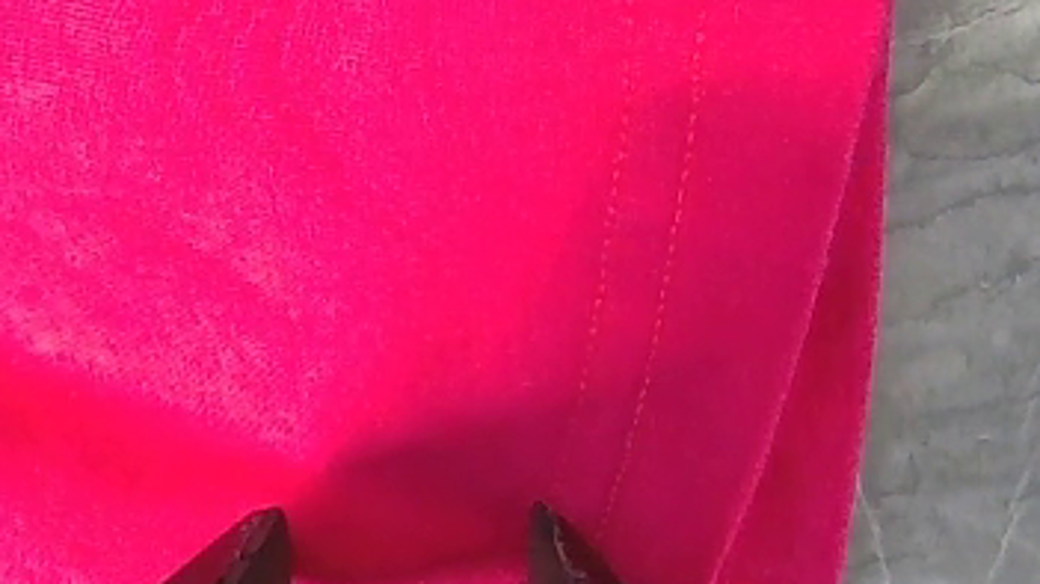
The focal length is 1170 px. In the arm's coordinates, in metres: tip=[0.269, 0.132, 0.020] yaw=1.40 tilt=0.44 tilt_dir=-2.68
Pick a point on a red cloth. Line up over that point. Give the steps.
Red cloth: at (37, 152)
Going straight down, the gripper lands at: (403, 541)
Offset right in the image: about -0.039 m
Offset up in the image: about 0.050 m
Image right, in the arm's axes = (cos(yaw), sin(yaw)) = (cos(1.40), sin(1.40)) = (0.170, 0.985)
Image up, in the arm's axes = (-sin(yaw), cos(yaw)) = (-0.985, 0.170)
Move = offset right * image right + offset up * image up = -0.039 * (0.170, 0.985) + 0.050 * (-0.985, 0.170) = (-0.056, -0.030) m
New position = tip + move = (0.269, 0.132) + (-0.056, -0.030) = (0.213, 0.102) m
Length of the move = sqrt((-0.056)^2 + (-0.030)^2) = 0.064 m
Lined up to begin with (within 0.02 m)? 0.064 >= 0.02, so no
